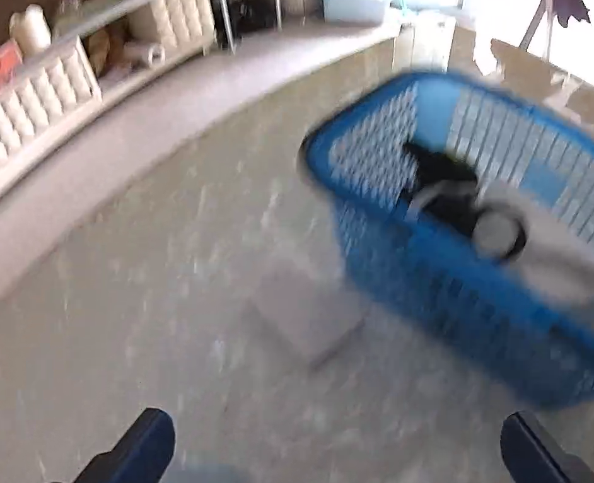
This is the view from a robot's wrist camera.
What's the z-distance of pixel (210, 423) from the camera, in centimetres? Looks like 26.6 centimetres.
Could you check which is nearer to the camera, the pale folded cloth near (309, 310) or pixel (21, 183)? It looks like the pale folded cloth near (309, 310) is nearer.
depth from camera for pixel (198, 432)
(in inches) Depth: 10.3 inches.
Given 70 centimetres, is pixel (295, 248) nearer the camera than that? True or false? true
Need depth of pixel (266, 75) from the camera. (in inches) It's roughly 56.3 inches from the lens.
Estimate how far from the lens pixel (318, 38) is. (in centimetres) Roughly 163.5 centimetres.
